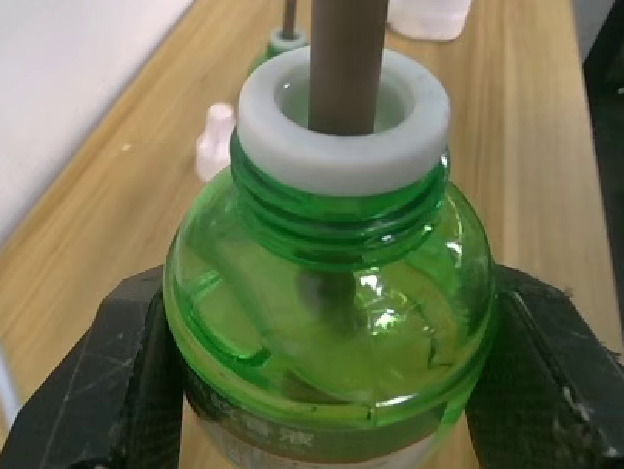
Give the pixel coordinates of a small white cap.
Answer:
(216,144)

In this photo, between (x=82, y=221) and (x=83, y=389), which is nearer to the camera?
(x=83, y=389)

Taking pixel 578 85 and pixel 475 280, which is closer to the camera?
pixel 475 280

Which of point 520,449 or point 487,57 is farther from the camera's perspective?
point 487,57

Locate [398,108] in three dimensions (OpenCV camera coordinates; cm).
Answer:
(0.9, -1.4, 6.8)

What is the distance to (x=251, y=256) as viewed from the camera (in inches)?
2.71

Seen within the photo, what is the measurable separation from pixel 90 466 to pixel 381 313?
0.034 meters

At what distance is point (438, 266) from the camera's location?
0.072 meters

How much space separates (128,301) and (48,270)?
0.244 meters

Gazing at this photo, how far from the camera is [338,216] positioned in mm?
62

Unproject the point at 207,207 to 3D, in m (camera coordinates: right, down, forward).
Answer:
(-0.013, -0.003, 0.075)

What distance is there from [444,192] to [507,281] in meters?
0.017

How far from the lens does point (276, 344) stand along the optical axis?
0.222 feet

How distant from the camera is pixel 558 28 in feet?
1.675

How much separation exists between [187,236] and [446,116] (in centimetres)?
3.4

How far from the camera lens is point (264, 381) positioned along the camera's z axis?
68 mm

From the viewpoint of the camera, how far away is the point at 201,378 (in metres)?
0.072

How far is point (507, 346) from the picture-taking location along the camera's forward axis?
7.6 centimetres
